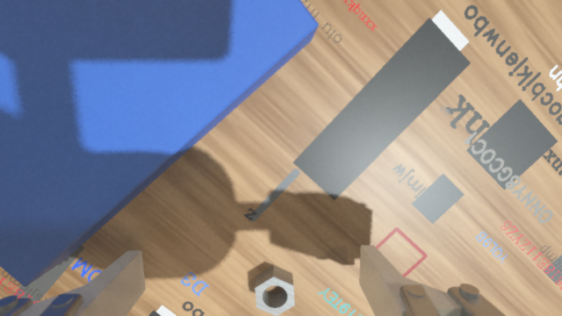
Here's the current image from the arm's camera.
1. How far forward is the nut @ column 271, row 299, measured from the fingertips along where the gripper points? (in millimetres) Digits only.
7
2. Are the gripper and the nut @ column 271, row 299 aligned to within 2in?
Yep
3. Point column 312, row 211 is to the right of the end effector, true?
Yep
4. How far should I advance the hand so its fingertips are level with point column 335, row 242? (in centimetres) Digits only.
1.0
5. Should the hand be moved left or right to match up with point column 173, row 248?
left
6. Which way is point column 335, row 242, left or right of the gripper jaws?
right
